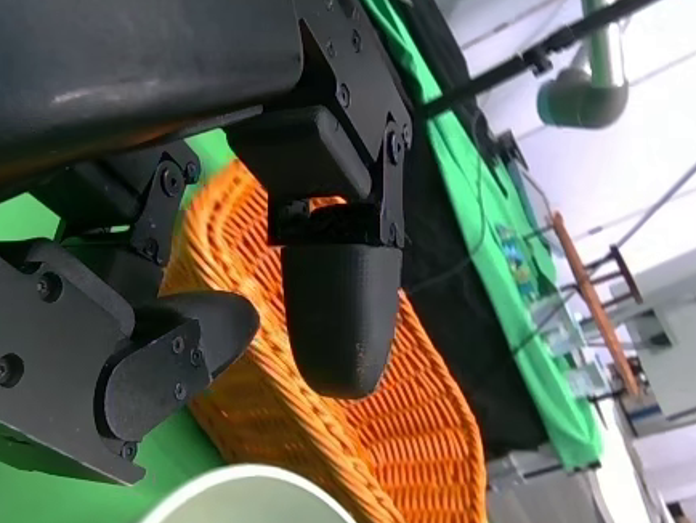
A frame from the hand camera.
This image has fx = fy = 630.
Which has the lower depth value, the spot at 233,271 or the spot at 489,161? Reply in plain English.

Comparing how far the spot at 233,271 and the spot at 489,161 are from the camera, the nearer is the spot at 233,271.

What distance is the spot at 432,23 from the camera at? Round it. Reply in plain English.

The range from the camera to the spot at 432,23 is 113 cm.

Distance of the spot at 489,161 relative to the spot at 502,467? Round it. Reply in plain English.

The estimated distance from the spot at 489,161 to the spot at 502,467 is 58 cm.

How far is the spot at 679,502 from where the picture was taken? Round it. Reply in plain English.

The range from the camera to the spot at 679,502 is 575 cm.

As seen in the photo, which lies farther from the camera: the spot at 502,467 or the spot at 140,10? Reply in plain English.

Ranking the spot at 502,467 and the spot at 140,10 by depth, the farther comes out as the spot at 502,467.

